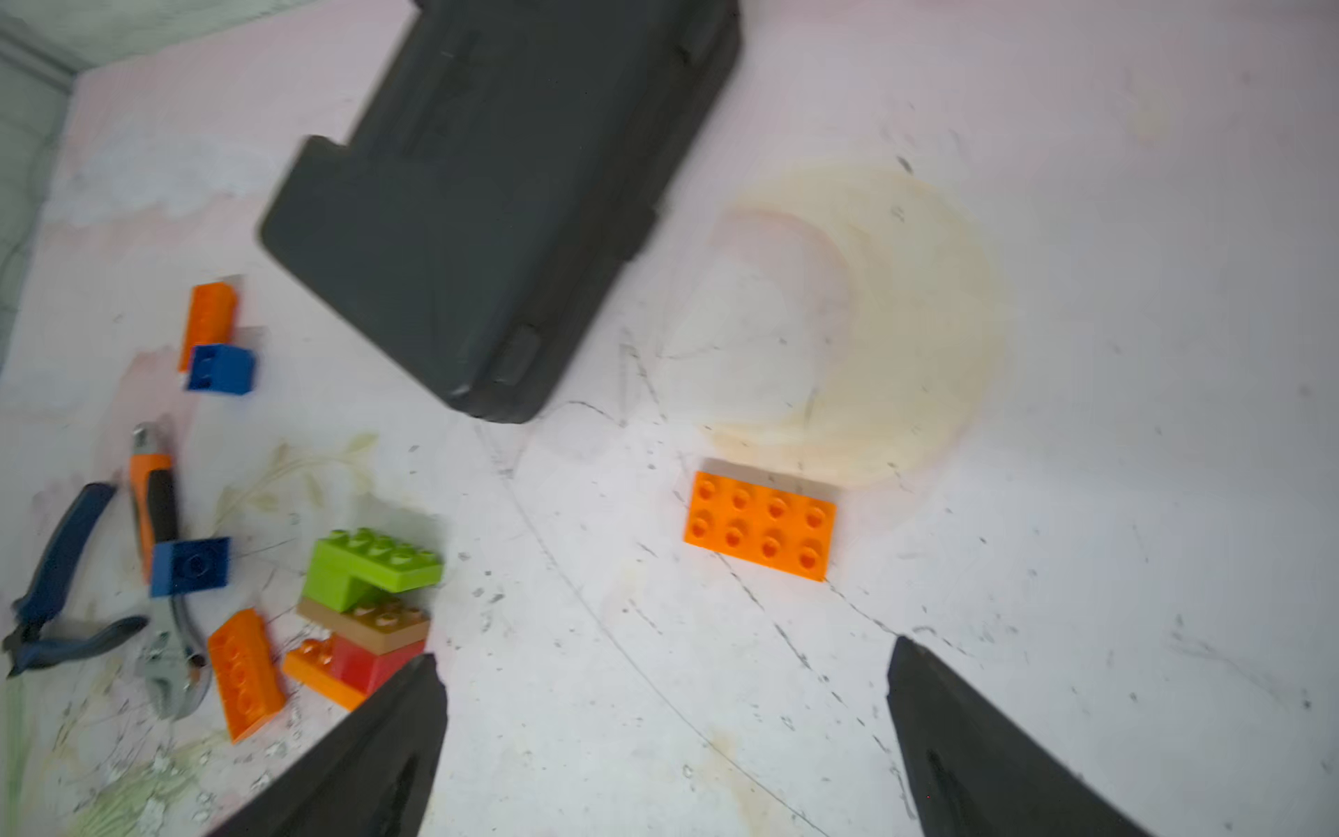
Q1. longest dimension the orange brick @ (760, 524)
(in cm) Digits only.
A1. 6.3

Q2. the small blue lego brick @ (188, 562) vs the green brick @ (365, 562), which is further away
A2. small blue lego brick

